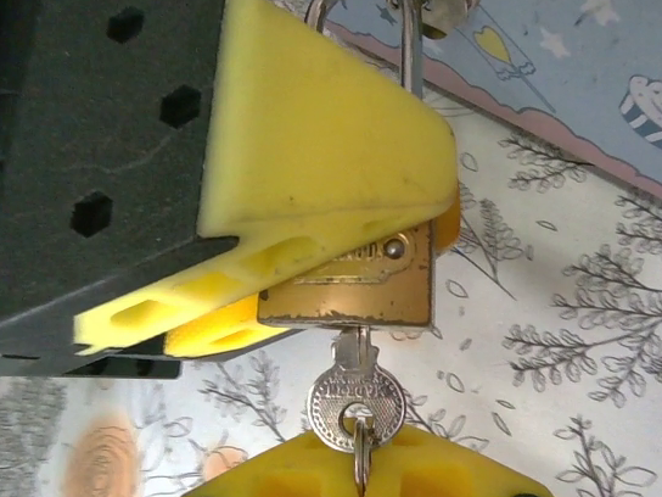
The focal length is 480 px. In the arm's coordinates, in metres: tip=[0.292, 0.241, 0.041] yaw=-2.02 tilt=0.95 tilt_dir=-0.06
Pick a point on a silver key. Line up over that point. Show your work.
Silver key: at (357, 380)
Where the gripper would land: (362, 442)
Offset right in the image ≈ 0.009 m
Offset up in the image ≈ 0.009 m
Image right, in the arm's axes = (cos(yaw), sin(yaw)) = (cos(-2.02), sin(-2.02)) = (-0.434, -0.901)
Image up, in the arm's axes = (-sin(yaw), cos(yaw)) = (0.901, -0.434)
Move = offset right * image right + offset up * image up = 0.009 * (-0.434, -0.901) + 0.009 * (0.901, -0.434) = (0.004, -0.012) m
Goal = tip + move = (0.292, 0.241) + (0.004, -0.012) = (0.296, 0.229) m
Distance to move = sqrt(0.004^2 + (-0.012)^2) = 0.013 m
Already lined up (within 0.02 m)? 0.013 < 0.02, so yes
